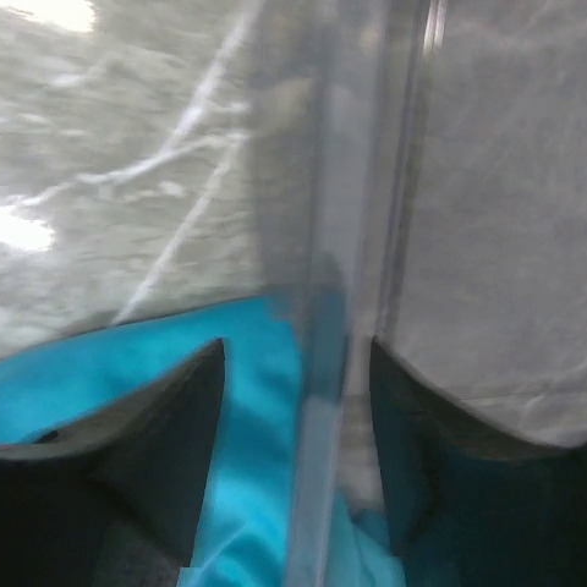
left or right of the gripper, the fabric @ (x=45, y=385)? -> left
Guess how far the fabric @ (x=45, y=385) is from the lens. [m] -> 0.173 m
